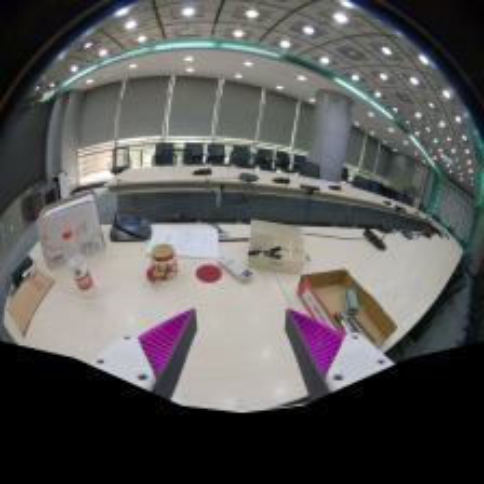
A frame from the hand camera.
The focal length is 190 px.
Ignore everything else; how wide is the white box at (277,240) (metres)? 0.23 metres
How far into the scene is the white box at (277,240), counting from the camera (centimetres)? 74 centimetres
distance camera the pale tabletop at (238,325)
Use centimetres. 48 centimetres
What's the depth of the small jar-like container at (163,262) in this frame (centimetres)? 54 centimetres
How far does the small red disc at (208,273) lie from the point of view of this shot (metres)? 0.64 metres
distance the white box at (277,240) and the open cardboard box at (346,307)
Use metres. 0.37 metres
